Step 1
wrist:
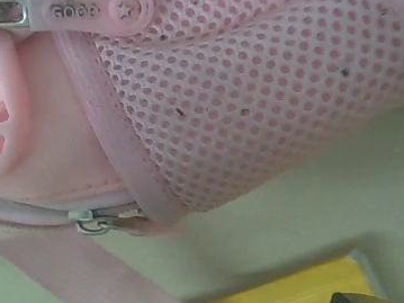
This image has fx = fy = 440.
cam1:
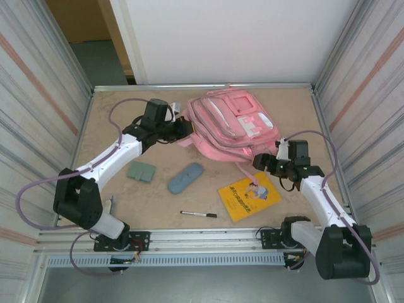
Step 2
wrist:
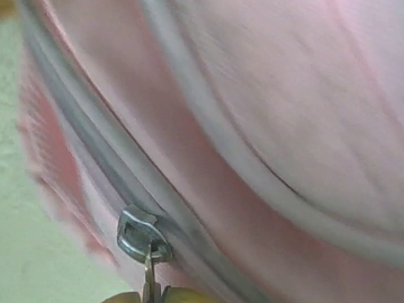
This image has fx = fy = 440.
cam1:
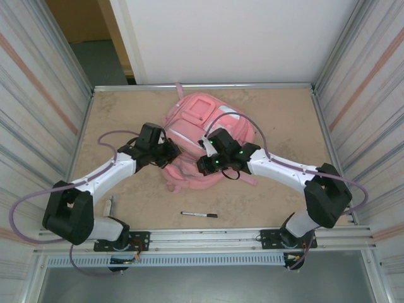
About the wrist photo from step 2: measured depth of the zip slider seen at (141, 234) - 109 mm
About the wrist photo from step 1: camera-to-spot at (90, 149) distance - 111 mm
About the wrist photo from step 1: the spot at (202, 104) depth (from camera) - 106 mm
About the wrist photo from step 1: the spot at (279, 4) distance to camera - 107 mm
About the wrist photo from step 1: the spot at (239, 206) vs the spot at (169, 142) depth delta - 76 mm
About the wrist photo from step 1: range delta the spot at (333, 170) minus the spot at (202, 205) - 50 mm
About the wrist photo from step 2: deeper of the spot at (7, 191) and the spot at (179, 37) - the spot at (7, 191)
